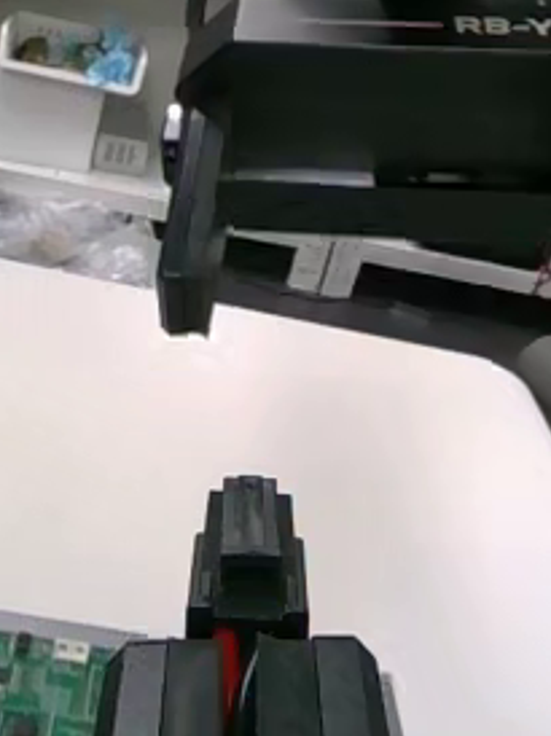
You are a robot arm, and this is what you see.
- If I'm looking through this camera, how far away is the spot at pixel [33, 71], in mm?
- Around 2423 mm.
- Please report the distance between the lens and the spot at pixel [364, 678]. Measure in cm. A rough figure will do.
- Around 11 cm.
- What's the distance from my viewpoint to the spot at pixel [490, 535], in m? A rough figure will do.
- Around 0.78 m.
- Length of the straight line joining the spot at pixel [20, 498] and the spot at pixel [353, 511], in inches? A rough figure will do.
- Around 9 in.
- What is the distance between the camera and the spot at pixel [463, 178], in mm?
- Around 286 mm.
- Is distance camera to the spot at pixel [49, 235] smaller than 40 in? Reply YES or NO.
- NO.
